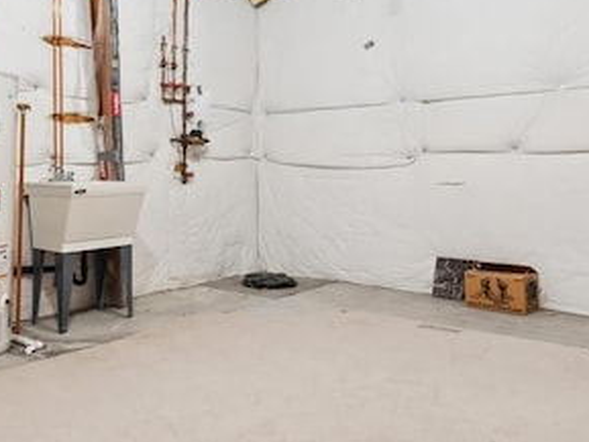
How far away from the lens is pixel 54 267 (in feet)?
12.3

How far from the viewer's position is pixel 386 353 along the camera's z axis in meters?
3.11

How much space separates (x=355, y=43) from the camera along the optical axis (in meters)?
4.82

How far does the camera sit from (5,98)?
2.83 meters

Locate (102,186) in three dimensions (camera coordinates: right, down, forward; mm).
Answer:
(-1085, -199, 3319)

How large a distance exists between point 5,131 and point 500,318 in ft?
10.0

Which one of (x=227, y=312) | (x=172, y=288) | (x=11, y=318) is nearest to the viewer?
(x=11, y=318)

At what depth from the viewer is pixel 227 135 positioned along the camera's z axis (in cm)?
507

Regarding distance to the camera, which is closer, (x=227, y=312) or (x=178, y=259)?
(x=227, y=312)

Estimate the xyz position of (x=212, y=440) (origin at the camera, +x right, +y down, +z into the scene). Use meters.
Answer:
(-0.28, 0.73, 2.06)

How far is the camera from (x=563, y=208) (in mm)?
4090

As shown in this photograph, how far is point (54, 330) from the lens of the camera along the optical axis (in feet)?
11.2

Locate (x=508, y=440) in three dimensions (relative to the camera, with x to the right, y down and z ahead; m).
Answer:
(0.70, 0.72, 2.17)

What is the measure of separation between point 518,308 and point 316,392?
6.51 ft

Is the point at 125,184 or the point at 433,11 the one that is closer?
the point at 125,184

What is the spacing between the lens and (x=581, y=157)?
4.00 meters

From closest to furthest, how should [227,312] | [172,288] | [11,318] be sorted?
[11,318], [227,312], [172,288]

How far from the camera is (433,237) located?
15.1 ft

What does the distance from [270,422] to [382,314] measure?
6.01 feet

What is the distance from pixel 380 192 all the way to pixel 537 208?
44.1 inches

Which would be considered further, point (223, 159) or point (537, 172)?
point (223, 159)

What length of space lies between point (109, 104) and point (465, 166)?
8.23 ft

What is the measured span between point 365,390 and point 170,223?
8.04 feet
